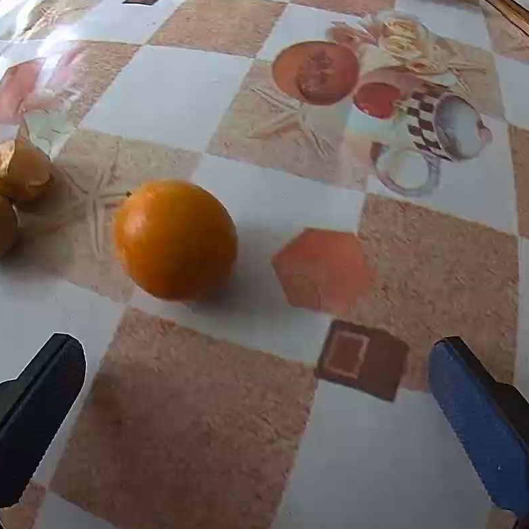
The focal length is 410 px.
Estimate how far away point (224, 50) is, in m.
0.199
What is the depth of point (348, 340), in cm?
11.9
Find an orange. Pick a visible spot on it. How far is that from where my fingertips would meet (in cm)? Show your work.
Where the fingertips would meet: pixel (257, 332), depth ≈ 12.9 cm
Orange: pixel (173, 233), depth ≈ 10.7 cm
Forward = object depth − fingertip depth = 10.7 − 12.9 = -2.2 cm
Right of the fingertips ≈ -2.2 cm
Down from the fingertips ≈ -3.2 cm
Straight-line distance = √(forward² + right² + down²) = √((-2.2)² + (-2.2)² + (-3.2)²) = 4.5 cm
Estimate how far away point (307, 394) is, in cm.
11.0
